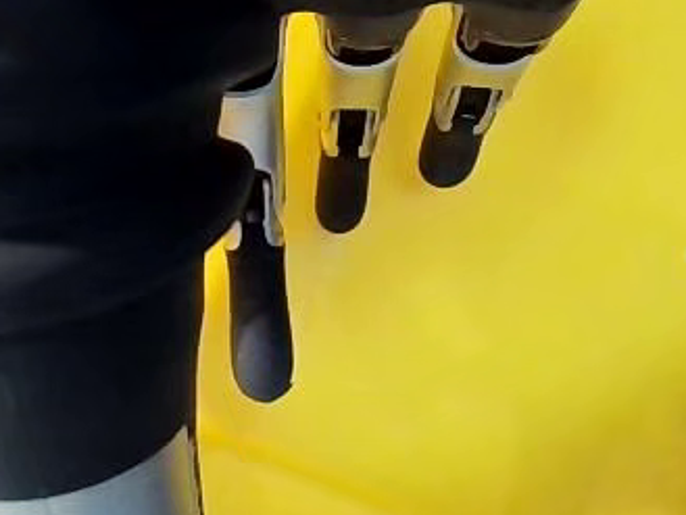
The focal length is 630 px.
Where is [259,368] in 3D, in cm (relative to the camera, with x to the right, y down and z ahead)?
(-1.8, 2.3, 13.0)

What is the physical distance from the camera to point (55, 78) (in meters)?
0.043

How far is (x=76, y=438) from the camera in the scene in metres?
0.058

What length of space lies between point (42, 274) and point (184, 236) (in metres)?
0.013

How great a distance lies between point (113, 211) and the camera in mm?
51

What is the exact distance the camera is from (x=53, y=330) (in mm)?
52

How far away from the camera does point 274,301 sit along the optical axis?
133 mm

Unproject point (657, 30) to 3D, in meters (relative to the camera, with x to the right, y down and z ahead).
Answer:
(0.087, -0.063, 0.198)

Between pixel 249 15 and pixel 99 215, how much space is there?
20 millimetres

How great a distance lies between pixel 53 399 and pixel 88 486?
0.012 m

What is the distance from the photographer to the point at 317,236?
164 millimetres

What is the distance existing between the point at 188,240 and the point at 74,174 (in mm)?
12

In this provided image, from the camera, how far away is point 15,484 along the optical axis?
59mm

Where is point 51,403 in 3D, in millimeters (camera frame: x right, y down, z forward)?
(-28, 14, 56)

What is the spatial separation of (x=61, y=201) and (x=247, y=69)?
20 mm

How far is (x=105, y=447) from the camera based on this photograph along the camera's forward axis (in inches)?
2.36

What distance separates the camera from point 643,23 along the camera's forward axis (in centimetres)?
19.4
